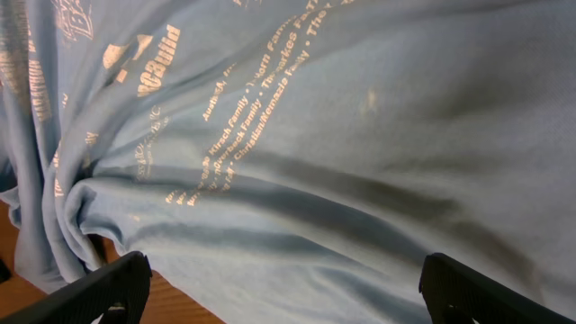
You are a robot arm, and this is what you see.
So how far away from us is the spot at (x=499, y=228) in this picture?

147 mm

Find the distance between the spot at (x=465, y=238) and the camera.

156 mm

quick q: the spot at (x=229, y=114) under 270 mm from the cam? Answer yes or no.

yes

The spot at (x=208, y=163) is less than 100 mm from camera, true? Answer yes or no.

no

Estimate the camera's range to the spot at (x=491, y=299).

64 mm

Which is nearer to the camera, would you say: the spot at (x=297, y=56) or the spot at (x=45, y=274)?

the spot at (x=297, y=56)

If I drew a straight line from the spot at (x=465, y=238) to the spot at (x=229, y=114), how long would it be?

153 mm

